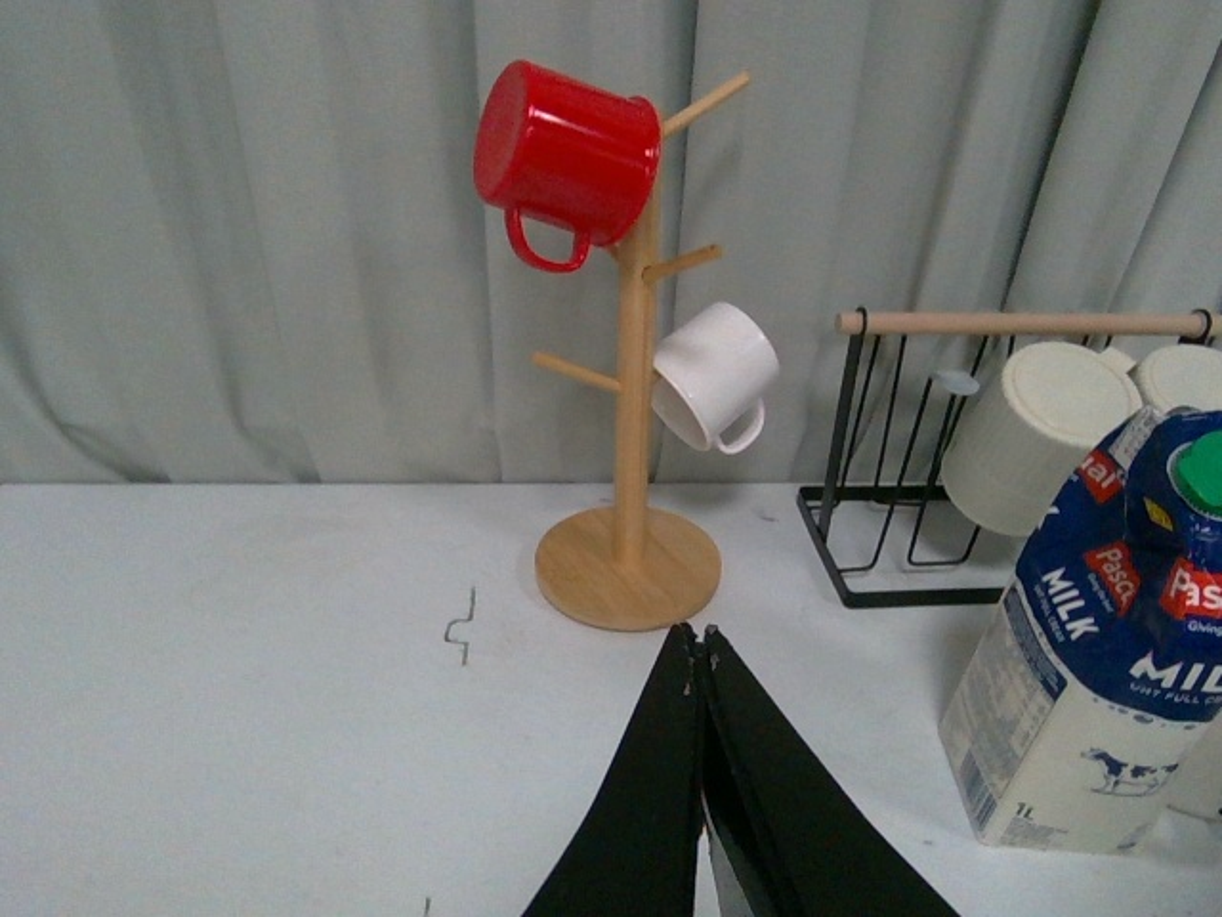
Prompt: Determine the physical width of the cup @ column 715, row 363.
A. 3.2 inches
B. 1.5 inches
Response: A

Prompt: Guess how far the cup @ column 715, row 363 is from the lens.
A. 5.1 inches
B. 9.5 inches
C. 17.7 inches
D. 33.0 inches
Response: C

